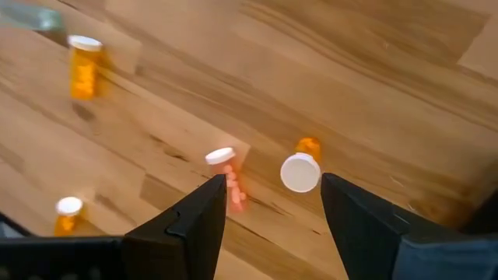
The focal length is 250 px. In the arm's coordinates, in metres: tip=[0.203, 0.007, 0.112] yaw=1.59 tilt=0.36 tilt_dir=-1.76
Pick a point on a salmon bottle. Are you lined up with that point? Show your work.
Salmon bottle: at (220, 158)
Going straight down, the gripper lands at: (315, 123)
Gap right in the image ≈ -0.083 m
Gap up in the image ≈ -0.035 m
Image right, in the arm's axes = (cos(yaw), sin(yaw)) = (cos(1.59), sin(1.59)) = (-0.019, 1.000)
Image up, in the arm's axes = (-sin(yaw), cos(yaw)) = (-1.000, -0.019)
Move = gap right * image right + gap up * image up = -0.083 * (-0.019, 1.000) + (-0.035) * (-1.000, -0.019) = (0.037, -0.082) m
New position = tip + move = (0.203, 0.007) + (0.037, -0.082) = (0.240, -0.075) m
Length of the move = sqrt(0.037^2 + (-0.082)^2) = 0.090 m
Lined up (within 0.02 m)? 0.090 >= 0.02, so no
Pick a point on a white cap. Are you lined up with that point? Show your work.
White cap: at (299, 170)
Going straight down, the gripper lands at: (315, 123)
Gap right in the image ≈ -0.001 m
Gap up in the image ≈ -0.021 m
Image right, in the arm's axes = (cos(yaw), sin(yaw)) = (cos(1.59), sin(1.59)) = (-0.019, 1.000)
Image up, in the arm's axes = (-sin(yaw), cos(yaw)) = (-1.000, -0.019)
Move = gap right * image right + gap up * image up = -0.001 * (-0.019, 1.000) + (-0.021) * (-1.000, -0.019) = (0.021, -0.001) m
New position = tip + move = (0.203, 0.007) + (0.021, -0.001) = (0.224, 0.006) m
Length of the move = sqrt(0.021^2 + (-0.001)^2) = 0.021 m
Lined up (within 0.02 m)? 0.021 >= 0.02, so no
